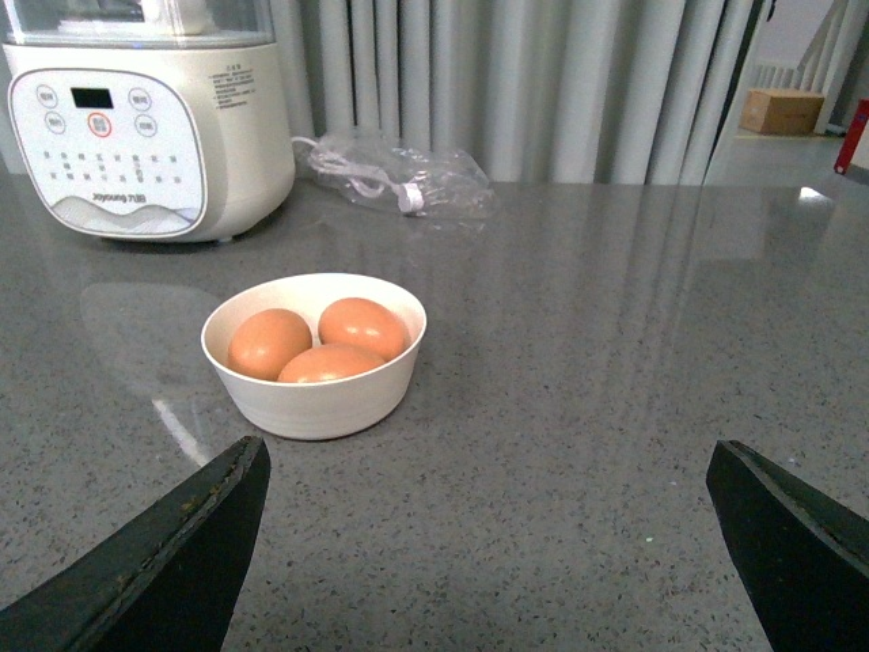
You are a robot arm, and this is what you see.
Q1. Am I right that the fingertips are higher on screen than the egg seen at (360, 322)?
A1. no

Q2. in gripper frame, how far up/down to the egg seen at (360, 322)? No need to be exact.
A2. down by 8 centimeters

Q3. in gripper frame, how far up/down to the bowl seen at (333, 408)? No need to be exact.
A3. down by 9 centimeters

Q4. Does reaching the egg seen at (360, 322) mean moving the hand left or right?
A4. left

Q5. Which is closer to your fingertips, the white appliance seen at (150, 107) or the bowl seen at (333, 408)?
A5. the bowl

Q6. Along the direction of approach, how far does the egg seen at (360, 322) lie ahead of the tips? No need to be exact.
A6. 19 centimeters

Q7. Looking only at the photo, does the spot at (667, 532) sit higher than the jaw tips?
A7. no

